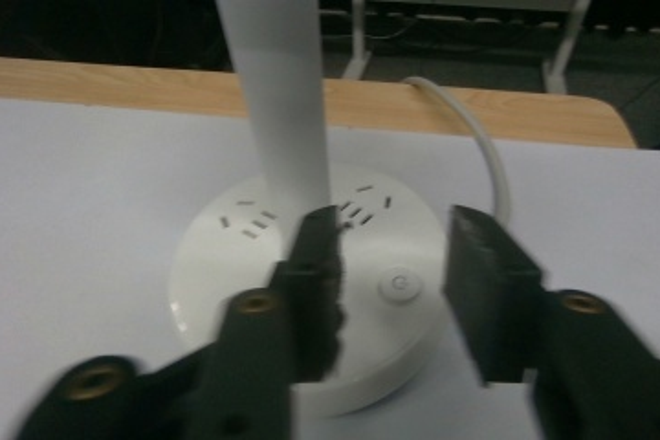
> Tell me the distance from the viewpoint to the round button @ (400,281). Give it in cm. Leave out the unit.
16
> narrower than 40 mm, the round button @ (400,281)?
yes
